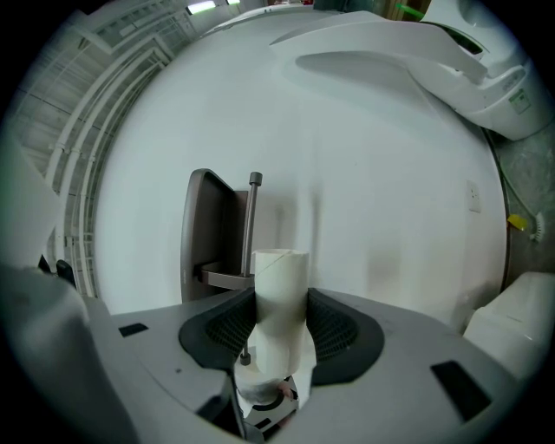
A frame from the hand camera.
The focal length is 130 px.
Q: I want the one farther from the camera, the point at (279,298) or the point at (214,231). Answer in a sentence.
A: I'd go with the point at (214,231).
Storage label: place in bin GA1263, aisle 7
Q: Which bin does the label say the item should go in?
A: Bin GA1263
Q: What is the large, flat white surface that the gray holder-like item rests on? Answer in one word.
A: Table
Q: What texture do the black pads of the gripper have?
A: The black pads have a ridged texture.
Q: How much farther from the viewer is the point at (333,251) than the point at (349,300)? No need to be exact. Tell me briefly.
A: 13 centimeters more distance.
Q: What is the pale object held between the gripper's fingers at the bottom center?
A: A whitish cylinder, like a paper roll
